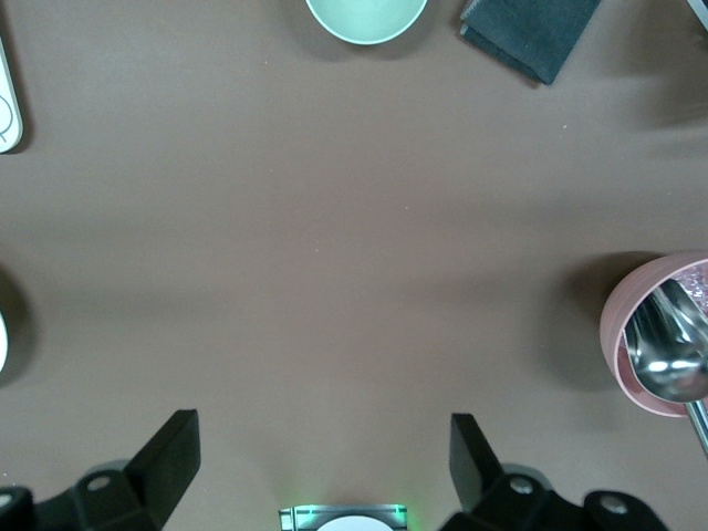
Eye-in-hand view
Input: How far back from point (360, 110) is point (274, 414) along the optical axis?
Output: 0.129 m, approximately.
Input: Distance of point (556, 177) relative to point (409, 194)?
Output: About 0.172 m, straight-line.
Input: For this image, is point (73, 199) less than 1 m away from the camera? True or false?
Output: True
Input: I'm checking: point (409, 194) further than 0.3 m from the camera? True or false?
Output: True
